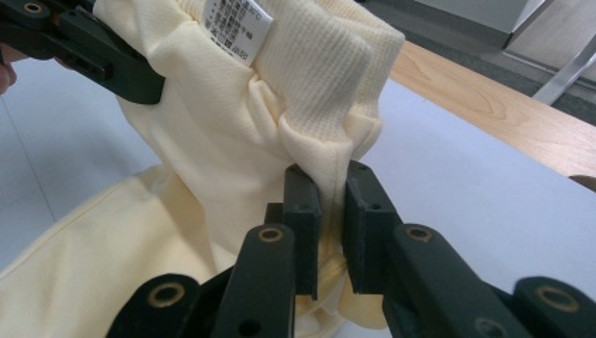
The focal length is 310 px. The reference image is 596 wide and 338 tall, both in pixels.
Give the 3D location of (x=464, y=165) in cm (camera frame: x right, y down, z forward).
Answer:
(13.0, -0.2, 23.6)

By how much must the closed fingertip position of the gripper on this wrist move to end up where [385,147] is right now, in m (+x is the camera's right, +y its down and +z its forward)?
(0.064, -0.024, 0.138)

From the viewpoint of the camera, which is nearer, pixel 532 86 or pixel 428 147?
pixel 428 147

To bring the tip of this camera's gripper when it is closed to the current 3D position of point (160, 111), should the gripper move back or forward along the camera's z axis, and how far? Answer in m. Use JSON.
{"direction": "forward", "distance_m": 0.023}

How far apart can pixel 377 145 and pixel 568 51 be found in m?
1.594

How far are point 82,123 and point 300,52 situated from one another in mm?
284

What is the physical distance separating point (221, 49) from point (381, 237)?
7.1 centimetres

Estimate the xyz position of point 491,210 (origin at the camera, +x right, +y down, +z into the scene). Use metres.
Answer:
(0.136, 0.029, 0.213)

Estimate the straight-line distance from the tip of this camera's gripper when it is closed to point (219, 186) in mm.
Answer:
46

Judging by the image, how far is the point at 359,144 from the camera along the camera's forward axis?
0.100m

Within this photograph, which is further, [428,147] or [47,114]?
[47,114]

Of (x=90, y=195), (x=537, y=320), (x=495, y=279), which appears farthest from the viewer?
(x=90, y=195)

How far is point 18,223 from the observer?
0.223 metres

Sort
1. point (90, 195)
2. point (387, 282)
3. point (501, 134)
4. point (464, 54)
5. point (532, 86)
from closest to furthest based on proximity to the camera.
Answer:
point (387, 282), point (90, 195), point (501, 134), point (532, 86), point (464, 54)

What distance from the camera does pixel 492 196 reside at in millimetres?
219

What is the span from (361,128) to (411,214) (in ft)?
0.452

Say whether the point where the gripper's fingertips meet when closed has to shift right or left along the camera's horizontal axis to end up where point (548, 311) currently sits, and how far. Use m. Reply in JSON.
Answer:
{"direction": "right", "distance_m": 0.033}

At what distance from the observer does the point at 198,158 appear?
13.6 centimetres

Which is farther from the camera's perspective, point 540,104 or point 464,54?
point 464,54

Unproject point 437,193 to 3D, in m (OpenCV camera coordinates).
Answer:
(0.103, 0.018, 0.223)

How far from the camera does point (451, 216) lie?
0.211m

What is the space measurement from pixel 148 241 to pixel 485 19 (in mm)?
1599

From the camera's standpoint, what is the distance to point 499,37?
1299mm

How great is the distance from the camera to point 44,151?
26.4 cm

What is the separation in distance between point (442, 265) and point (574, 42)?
183.5 centimetres

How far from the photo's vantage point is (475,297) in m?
0.052

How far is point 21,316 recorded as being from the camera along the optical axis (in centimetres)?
15.1
